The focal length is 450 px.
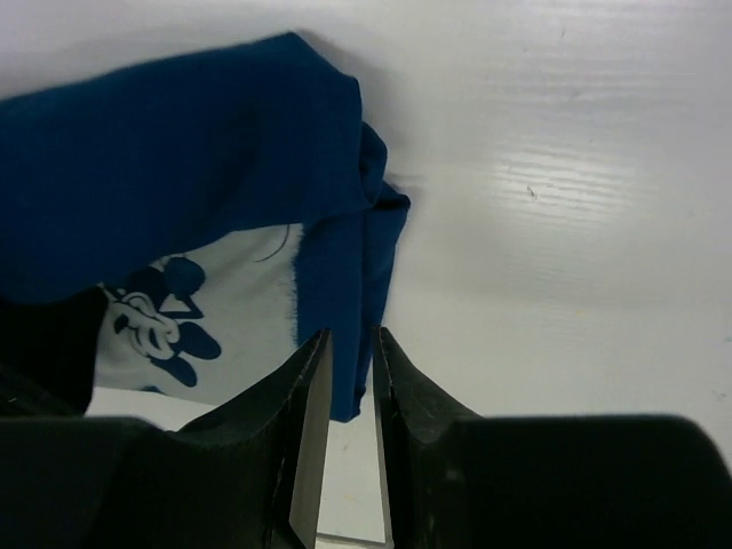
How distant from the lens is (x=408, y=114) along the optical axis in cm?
19.3

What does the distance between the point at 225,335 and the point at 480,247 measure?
0.137 meters

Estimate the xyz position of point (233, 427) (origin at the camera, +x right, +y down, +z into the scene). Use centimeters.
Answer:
(-2.2, 2.4, 7.2)

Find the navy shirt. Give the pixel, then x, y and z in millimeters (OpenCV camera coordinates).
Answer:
[343, 263], at (-12, -7, 215)

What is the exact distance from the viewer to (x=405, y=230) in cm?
22.5

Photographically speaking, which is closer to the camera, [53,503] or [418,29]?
[53,503]

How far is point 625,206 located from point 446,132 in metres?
0.089

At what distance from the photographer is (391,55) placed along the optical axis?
0.181 metres

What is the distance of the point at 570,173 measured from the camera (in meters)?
0.199

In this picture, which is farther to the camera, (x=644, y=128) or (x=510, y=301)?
(x=510, y=301)

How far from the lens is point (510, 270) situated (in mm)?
231

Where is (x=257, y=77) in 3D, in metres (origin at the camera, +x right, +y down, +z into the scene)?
(-0.041, -0.075, 0.168)

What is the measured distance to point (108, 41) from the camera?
19.0 centimetres

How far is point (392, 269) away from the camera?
23.9 centimetres

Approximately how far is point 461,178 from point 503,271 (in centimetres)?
5.6

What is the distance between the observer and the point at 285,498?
2.52 inches

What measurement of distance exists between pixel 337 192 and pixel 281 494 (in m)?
0.141

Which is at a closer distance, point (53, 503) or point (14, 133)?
point (53, 503)
